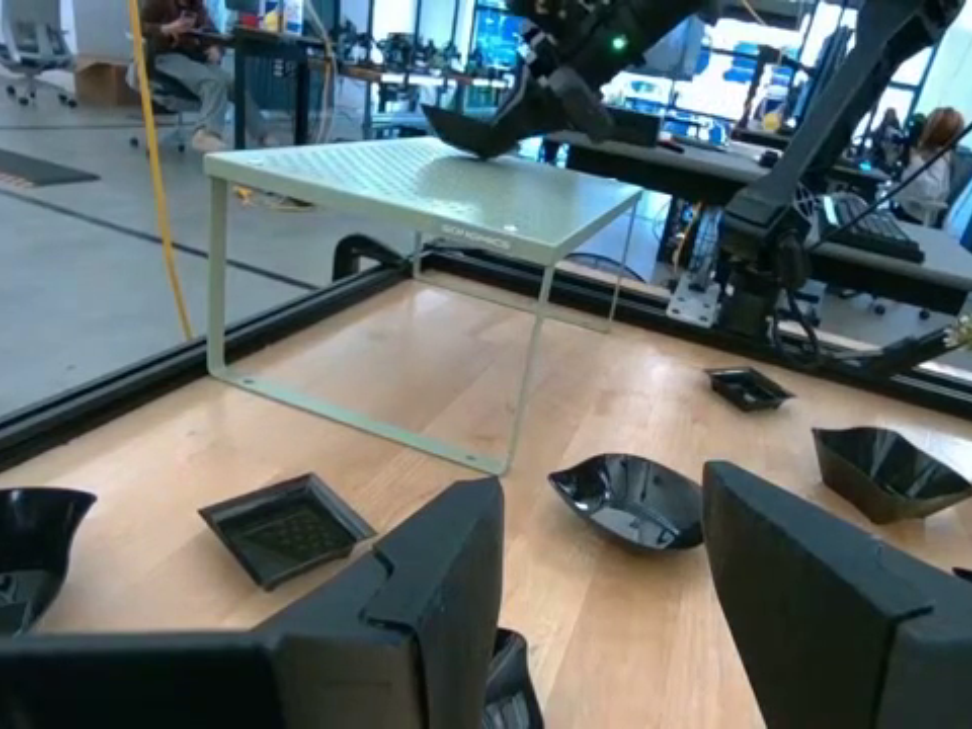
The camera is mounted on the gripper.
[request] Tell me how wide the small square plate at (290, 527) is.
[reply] ~5.8 cm
